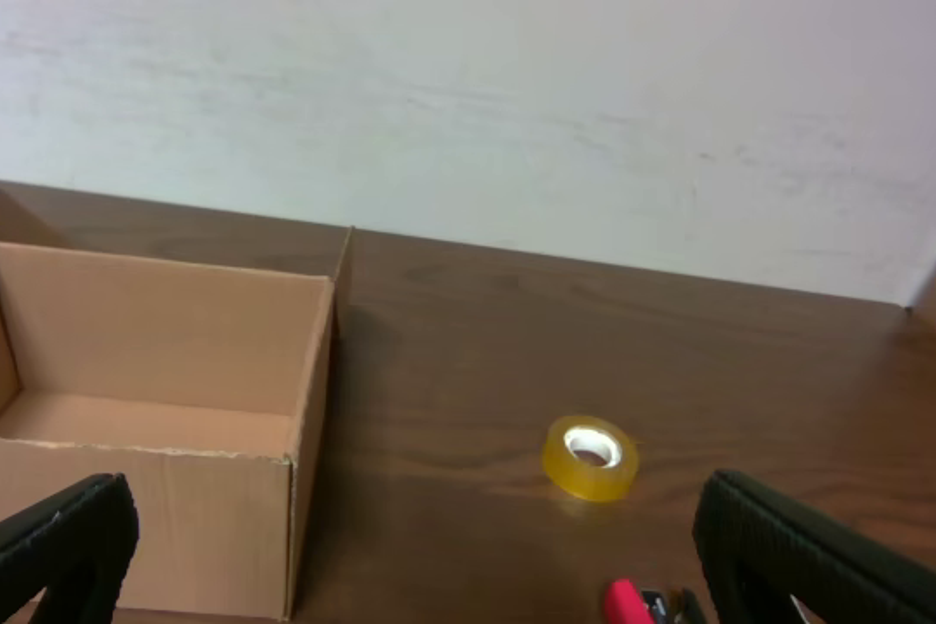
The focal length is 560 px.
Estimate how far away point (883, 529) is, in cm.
33.5
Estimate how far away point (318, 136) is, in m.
0.558
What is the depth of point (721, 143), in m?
0.552
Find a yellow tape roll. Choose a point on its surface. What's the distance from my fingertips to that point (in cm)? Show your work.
Where the fingertips would meet: pixel (401, 516), depth ≈ 9.5 cm
Yellow tape roll: pixel (578, 434), depth ≈ 34.8 cm
Forward = object depth - fingertip depth = 34.8 - 9.5 = 25.3 cm
Right of the fingertips ≈ 10.9 cm
Down from the fingertips ≈ 4.2 cm
Straight-line distance = √(forward² + right² + down²) = √(25.3² + 10.9² + 4.2²) = 27.9 cm
